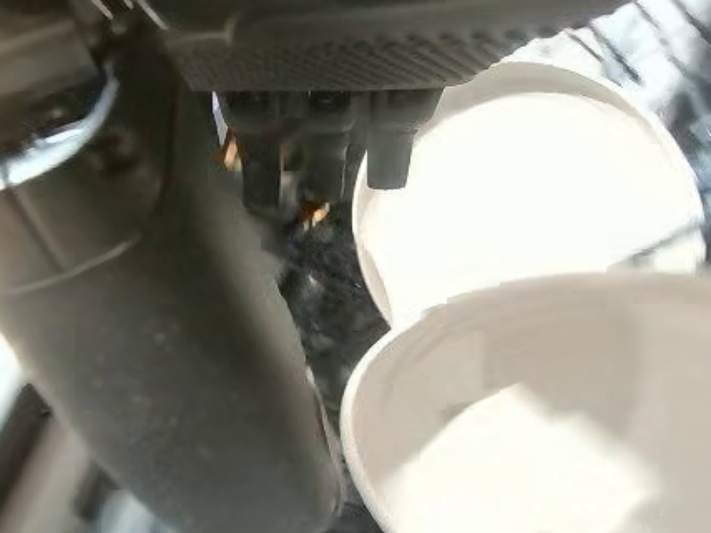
Depth estimate for the spot at 34,135, please.
Options: 8.9cm | 4.7cm | 2.5cm
Answer:
4.7cm
How far away from the viewer does the spot at 264,449 sit?
Options: 17.7cm | 8.4cm
Answer:
8.4cm
Which is the more faraway one, the spot at 545,103 or the spot at 123,341?
Options: the spot at 123,341 | the spot at 545,103
Answer:
the spot at 545,103
What's the spatial distance between the spot at 264,449 and the spot at 123,341?
Options: 5.8cm | 2.1cm | 3.5cm | 1.3cm
Answer:
3.5cm
Camera distance of the spot at 190,339?
Options: 9.7cm | 6.5cm | 14.6cm
Answer:
6.5cm
